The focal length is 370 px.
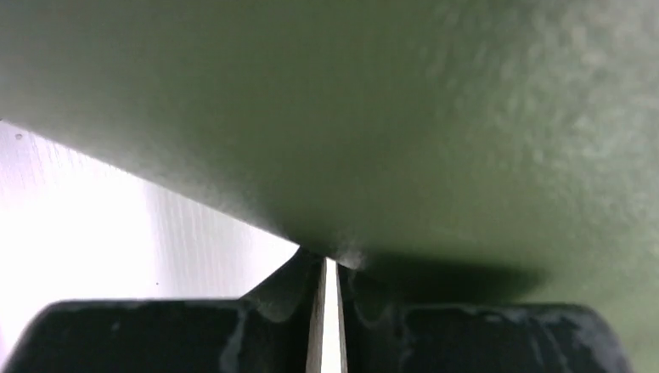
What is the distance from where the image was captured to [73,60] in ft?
0.222

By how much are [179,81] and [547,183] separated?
0.068 metres

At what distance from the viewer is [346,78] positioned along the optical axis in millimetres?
61

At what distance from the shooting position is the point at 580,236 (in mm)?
69

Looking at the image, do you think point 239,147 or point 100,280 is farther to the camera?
point 100,280

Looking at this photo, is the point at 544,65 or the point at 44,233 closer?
the point at 544,65

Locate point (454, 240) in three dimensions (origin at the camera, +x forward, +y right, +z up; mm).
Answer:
(75, 26, -11)

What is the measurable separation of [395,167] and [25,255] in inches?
8.86

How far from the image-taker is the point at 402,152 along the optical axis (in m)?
0.067

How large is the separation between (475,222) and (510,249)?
1.0 cm

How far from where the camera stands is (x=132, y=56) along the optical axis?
0.065m

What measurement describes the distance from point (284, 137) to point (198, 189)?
27mm

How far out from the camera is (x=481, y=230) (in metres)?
0.072

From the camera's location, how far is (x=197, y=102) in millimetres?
69

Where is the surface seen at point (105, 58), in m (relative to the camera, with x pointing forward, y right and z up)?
(0.066, -0.040, 0.023)

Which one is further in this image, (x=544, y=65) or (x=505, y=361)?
(x=544, y=65)

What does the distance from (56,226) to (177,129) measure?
179mm

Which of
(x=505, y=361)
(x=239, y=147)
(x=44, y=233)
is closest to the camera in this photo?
(x=505, y=361)

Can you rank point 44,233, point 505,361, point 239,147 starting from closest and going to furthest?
point 505,361, point 239,147, point 44,233

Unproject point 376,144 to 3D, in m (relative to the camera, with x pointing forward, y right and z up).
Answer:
(0.067, 0.009, 0.008)

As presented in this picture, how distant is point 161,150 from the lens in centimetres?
7.8

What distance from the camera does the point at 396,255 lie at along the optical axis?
8.1 centimetres

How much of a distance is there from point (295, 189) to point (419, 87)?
0.107 ft
